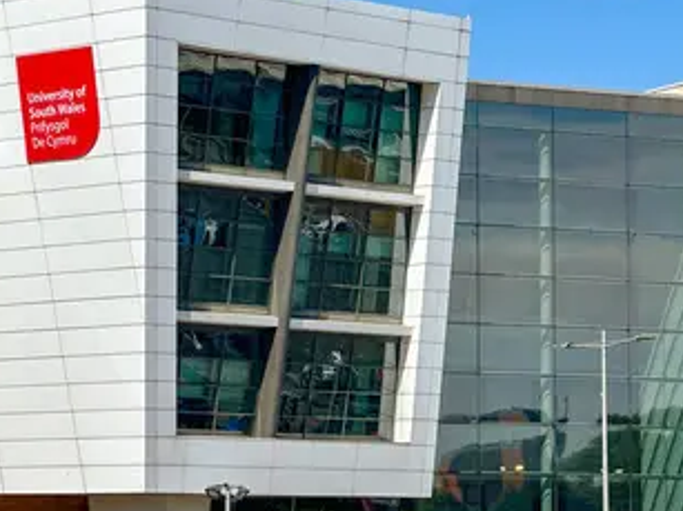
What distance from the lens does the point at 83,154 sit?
211 feet

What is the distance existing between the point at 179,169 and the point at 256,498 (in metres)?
13.4

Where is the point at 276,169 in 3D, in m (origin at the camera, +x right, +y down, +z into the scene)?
(-2.00, -2.65, 68.08)

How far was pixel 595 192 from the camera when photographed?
256ft

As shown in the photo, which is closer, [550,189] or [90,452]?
[90,452]

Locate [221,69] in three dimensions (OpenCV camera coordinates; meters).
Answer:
(-3.61, -5.59, 66.07)

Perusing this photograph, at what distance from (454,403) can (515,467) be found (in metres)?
3.27

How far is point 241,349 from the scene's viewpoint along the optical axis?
67.7m

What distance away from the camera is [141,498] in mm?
66023

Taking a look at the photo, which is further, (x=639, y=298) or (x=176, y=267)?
(x=639, y=298)

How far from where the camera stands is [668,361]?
7873 cm

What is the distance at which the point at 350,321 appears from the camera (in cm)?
6986

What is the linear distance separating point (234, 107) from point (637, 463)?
2151cm

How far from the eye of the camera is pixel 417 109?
70.8 metres

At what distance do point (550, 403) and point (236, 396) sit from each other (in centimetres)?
1388

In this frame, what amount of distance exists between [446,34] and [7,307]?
16.6 meters

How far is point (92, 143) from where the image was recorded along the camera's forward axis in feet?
211

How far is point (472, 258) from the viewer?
76.1 m

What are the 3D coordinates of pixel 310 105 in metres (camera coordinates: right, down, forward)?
(-0.96, -4.61, 67.53)

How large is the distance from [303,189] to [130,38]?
304 inches
